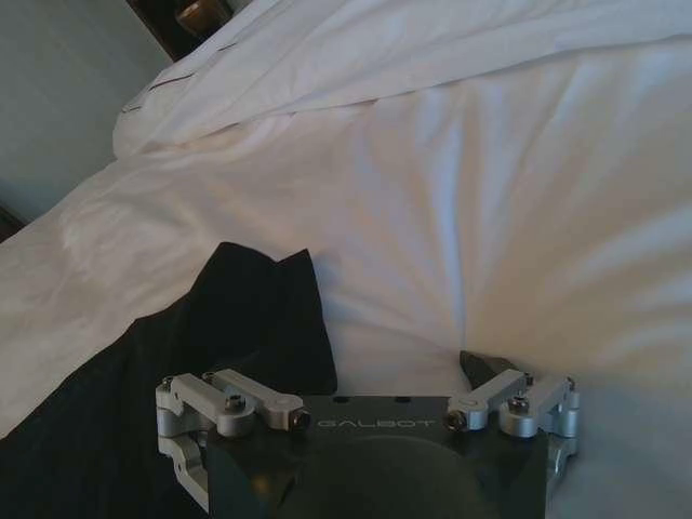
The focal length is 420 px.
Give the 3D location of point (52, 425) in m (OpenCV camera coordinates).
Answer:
(-0.206, 0.116, 0.299)

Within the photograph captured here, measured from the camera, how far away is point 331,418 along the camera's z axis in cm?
12.7

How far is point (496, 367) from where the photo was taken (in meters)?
0.163

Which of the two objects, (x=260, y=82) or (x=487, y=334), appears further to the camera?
(x=260, y=82)

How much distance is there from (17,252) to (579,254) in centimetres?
105.6

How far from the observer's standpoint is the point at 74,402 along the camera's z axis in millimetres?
306

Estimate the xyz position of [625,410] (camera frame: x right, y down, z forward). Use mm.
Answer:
(99, 51, 146)

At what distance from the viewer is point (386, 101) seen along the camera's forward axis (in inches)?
15.49

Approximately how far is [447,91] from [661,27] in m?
0.142

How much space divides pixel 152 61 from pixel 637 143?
354.0cm

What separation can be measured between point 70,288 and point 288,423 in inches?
19.05

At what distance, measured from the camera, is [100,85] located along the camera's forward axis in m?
2.908

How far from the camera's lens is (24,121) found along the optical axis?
106.52 inches

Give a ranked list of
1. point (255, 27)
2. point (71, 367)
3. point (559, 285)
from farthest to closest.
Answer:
1. point (255, 27)
2. point (71, 367)
3. point (559, 285)

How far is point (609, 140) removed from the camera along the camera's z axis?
215 mm

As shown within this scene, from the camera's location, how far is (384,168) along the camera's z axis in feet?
1.019

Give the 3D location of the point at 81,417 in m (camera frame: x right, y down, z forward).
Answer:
(-0.178, 0.106, 0.289)

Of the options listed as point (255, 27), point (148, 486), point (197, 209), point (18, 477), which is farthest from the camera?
point (255, 27)

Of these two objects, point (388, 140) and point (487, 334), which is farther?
point (388, 140)

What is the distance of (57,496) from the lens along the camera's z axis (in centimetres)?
24.3

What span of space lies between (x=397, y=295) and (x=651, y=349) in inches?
4.33

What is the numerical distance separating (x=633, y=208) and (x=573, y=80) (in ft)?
0.371

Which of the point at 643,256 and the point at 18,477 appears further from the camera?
the point at 18,477
